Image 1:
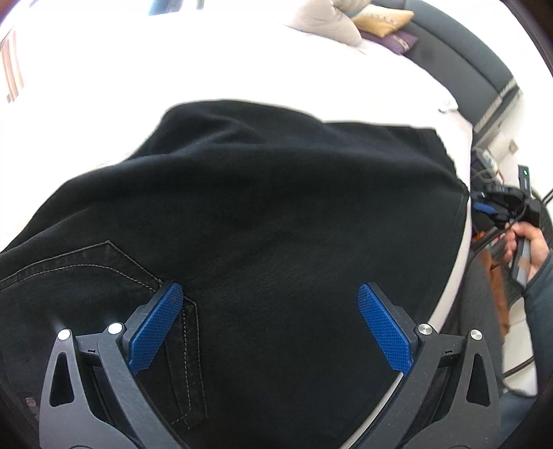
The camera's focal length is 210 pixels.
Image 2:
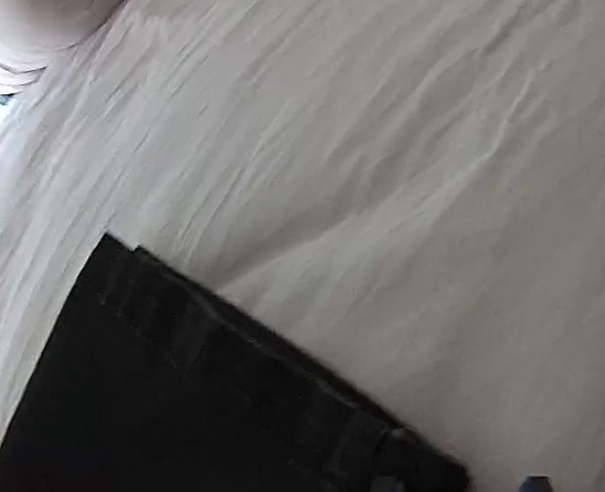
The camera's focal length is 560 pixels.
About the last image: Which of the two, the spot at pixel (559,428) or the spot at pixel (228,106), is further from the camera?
The spot at pixel (228,106)
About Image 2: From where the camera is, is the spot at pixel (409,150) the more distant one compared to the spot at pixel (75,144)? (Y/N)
N
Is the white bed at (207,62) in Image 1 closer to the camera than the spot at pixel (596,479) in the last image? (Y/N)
N
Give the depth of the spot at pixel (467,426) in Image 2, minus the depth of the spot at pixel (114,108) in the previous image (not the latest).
-10.0cm
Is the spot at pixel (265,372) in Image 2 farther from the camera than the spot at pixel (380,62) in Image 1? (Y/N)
N
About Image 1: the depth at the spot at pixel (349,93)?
About 43.8cm
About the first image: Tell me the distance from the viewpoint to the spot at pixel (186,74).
About 31.8cm
